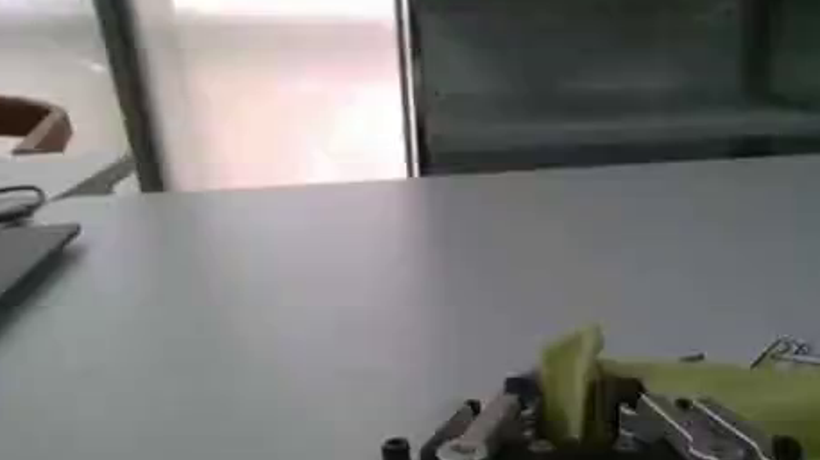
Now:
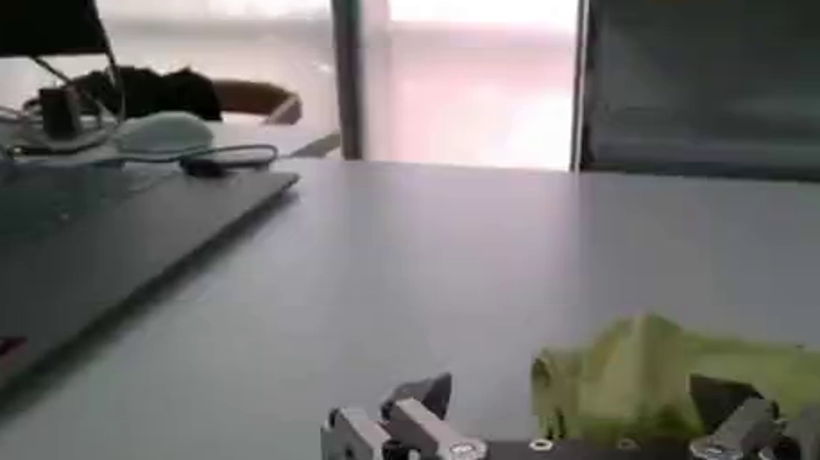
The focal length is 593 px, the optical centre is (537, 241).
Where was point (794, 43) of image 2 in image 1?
[610, 21]
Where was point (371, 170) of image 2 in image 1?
[176, 204]
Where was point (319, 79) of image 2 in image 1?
[91, 82]
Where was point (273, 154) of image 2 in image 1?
[37, 198]
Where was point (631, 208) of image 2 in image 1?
[486, 214]
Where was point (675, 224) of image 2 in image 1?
[536, 227]
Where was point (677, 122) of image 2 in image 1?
[511, 107]
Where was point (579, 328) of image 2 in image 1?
[460, 373]
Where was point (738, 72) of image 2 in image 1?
[562, 52]
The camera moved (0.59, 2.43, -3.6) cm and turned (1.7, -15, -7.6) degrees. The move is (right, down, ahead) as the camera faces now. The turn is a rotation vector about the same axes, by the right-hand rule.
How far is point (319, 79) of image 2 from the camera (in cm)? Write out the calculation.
In image 1: (91, 82)
Lens distortion: small
Without the rotation = (91, 82) rotated by (-1.7, 15, 7.6) degrees = (319, 81)
Parallax in y = 81 − 79 = 2 px, too small to triangulate
Estimated depth ≈ 177.9 cm
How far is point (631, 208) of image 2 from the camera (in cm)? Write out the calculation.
In image 1: (486, 214)
Lens distortion: small
Without the rotation = (486, 214) rotated by (-1.7, 15, 7.6) degrees = (645, 235)
Parallax in y = 235 − 208 = 27 px
Pixels from centre = 235 − 241 = -6 px
Depth = (focal length × move down − pixels from centre × move ahead) / parallax = (593 × 2.43 − (-6) × (-3.6)) / 27 = (1440.99 − 21.6) / 27 = 1419.39 / 27 = 52.6 cm
